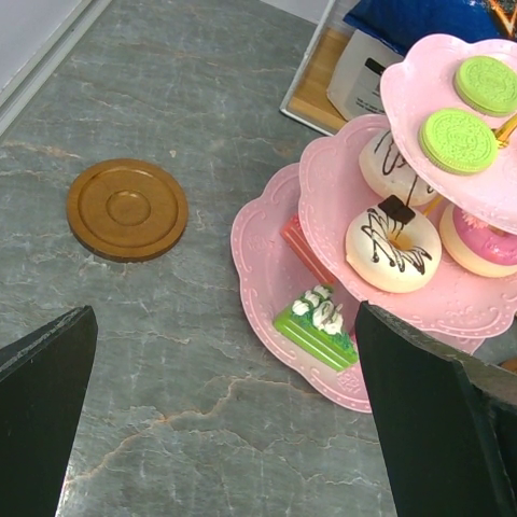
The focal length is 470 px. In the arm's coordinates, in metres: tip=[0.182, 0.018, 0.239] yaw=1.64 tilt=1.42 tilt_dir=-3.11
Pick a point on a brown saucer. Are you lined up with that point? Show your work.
Brown saucer: at (127, 209)
Spot straight below the gripper: (152, 441)
Offset right in the image ≈ -0.041 m
Offset up in the image ≈ 0.199 m
Image right, in the arm's axes = (cos(yaw), sin(yaw)) = (cos(1.64), sin(1.64)) = (-0.069, 0.998)
Image up, in the arm's axes = (-sin(yaw), cos(yaw)) = (-0.998, -0.069)
Move = offset right × image right + offset up × image up = -0.041 × (-0.069, 0.998) + 0.199 × (-0.998, -0.069) = (-0.196, -0.055) m
Target = tip + move = (0.182, 0.018) + (-0.196, -0.055) = (-0.014, -0.037) m
Length of the move = √((-0.196)² + (-0.055)²) = 0.204 m
Lined up (within 0.02 m)? 0.204 ≥ 0.02, so no
